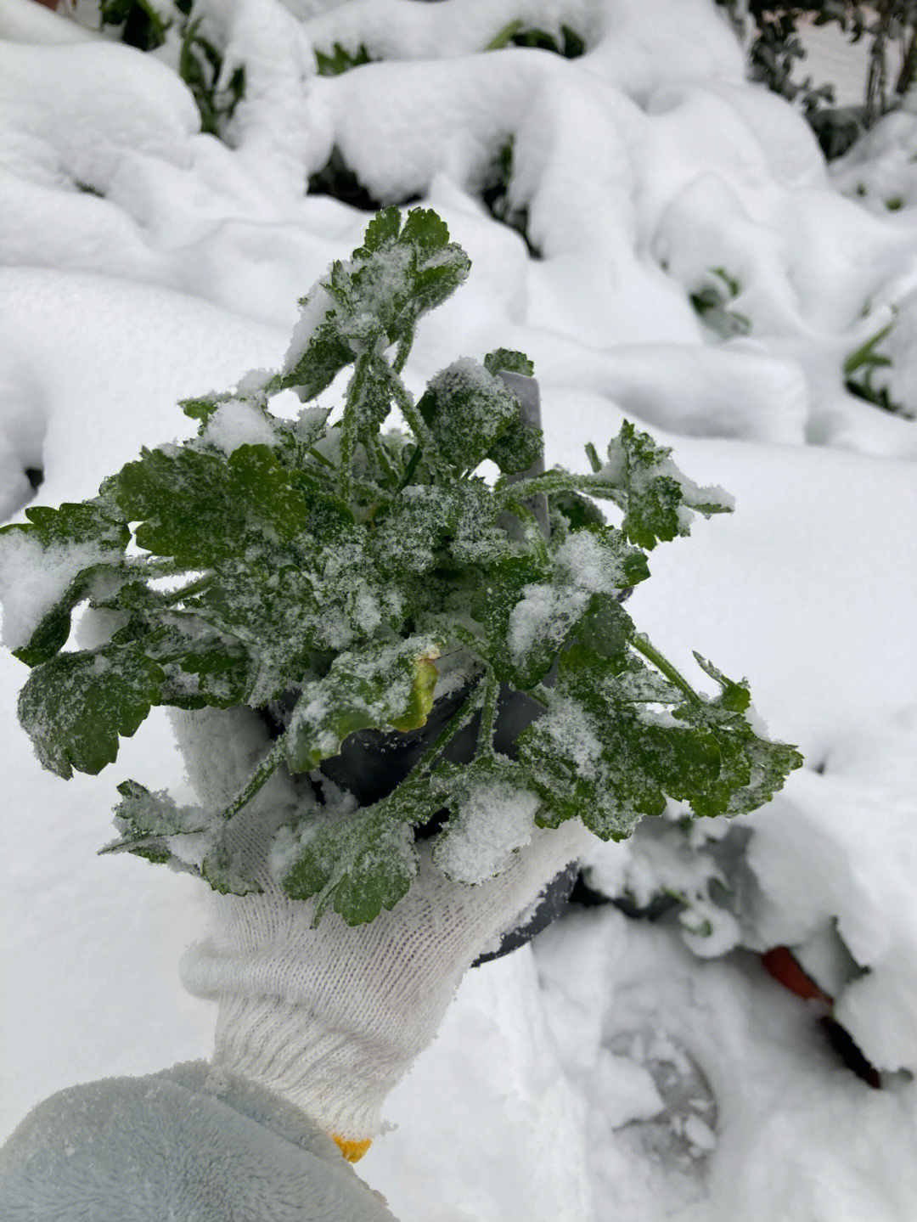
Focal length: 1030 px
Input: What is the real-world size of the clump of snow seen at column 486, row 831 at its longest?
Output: ~3.8 cm.
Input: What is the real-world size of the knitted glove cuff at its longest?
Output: ~7.3 cm.
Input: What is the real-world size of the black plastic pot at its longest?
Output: ~10.4 cm.
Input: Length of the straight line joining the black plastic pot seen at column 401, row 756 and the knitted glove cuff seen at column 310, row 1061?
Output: ~12.5 cm.
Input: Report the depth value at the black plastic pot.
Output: ~41.1 cm.
